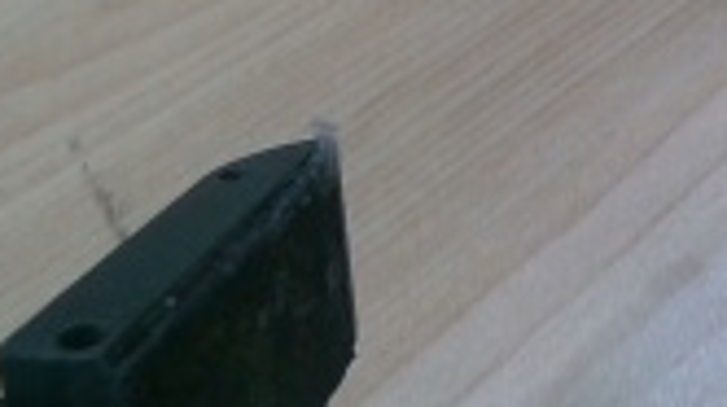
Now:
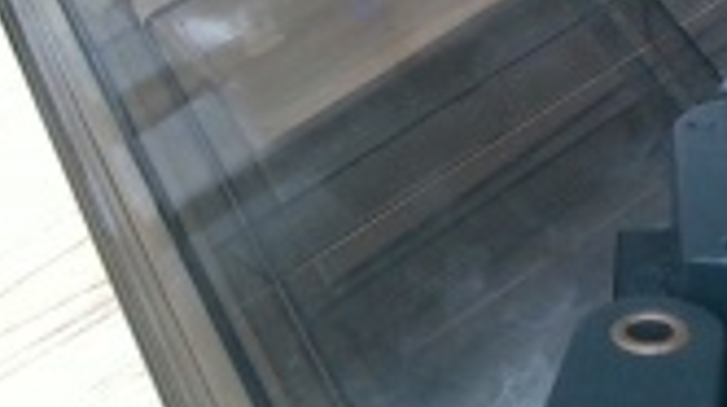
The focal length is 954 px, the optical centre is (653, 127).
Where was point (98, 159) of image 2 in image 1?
out of view
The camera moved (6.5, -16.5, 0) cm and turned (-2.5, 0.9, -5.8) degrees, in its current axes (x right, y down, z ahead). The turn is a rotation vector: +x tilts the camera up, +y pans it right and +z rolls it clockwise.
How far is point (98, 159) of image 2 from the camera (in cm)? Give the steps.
In image 1: out of view, so can't triangulate
Estimated depth ≈ 12.4 cm
